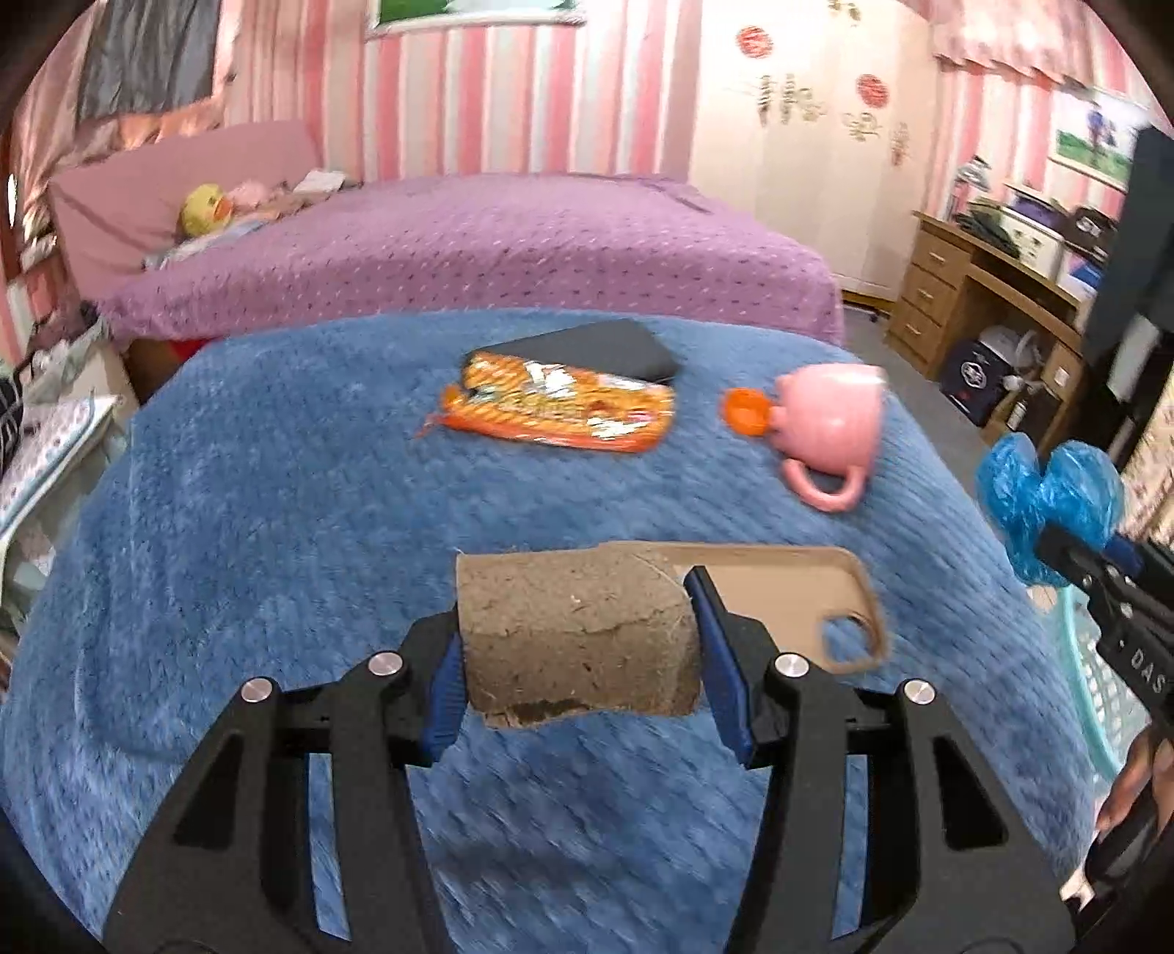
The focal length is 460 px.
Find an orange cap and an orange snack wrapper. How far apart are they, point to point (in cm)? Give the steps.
Orange cap: at (748, 409), depth: about 31.6 cm
Orange snack wrapper: at (511, 398), depth: about 29.1 cm
Difference across the image: about 16.7 cm
Depth difference = 31.6 - 29.1 = 2.5 cm
Distance = sqrt(difference across the image^2 + depth difference^2) = sqrt(16.7^2 + 2.5^2) = 16.9 cm
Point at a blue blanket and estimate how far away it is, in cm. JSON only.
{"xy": [275, 525], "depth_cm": 21.5}
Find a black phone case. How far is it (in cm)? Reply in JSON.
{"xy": [617, 346], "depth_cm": 34.6}
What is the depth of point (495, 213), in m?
1.001
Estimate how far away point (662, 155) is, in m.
2.272
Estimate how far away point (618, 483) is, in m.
0.263
